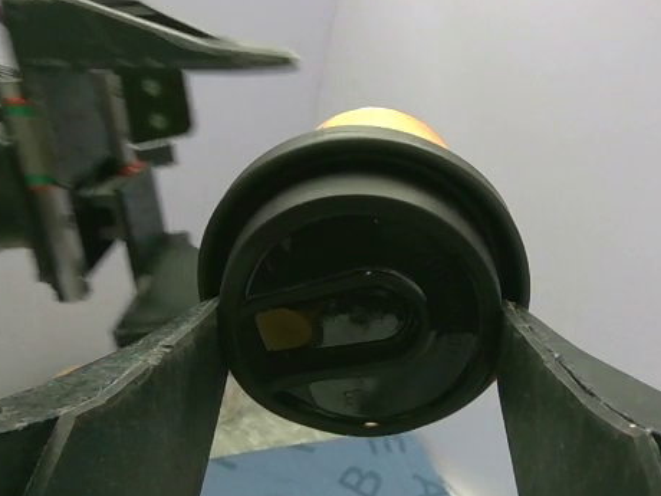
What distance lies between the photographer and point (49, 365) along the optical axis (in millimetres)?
845

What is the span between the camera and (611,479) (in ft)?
0.231

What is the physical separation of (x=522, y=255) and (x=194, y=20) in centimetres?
74.2

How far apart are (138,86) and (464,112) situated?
1.730ft

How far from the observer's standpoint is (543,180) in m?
0.660

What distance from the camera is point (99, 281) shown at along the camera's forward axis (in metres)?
0.834

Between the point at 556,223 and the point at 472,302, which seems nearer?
the point at 472,302

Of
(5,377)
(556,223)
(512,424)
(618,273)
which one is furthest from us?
(5,377)

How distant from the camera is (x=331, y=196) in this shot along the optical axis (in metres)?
0.125

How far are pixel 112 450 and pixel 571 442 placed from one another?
2.79 inches

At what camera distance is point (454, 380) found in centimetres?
14.3

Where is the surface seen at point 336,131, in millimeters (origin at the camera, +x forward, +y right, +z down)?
(136, 2, -28)

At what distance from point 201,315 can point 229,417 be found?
76.9 centimetres

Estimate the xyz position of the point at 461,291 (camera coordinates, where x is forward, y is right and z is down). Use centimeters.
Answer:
(13.3, 3.2, 1.0)

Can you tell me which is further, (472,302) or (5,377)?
(5,377)

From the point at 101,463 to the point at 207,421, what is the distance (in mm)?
49

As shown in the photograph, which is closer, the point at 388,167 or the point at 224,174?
the point at 388,167

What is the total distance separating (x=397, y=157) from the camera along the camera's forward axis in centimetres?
13.3

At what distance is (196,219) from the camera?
35.07 inches

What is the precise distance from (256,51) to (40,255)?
10.6 centimetres

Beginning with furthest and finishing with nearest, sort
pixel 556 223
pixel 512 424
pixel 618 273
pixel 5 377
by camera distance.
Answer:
pixel 5 377 > pixel 556 223 > pixel 618 273 > pixel 512 424

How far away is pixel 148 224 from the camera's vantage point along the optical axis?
276 millimetres

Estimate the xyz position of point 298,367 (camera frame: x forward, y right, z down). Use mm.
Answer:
(144, -8, 30)
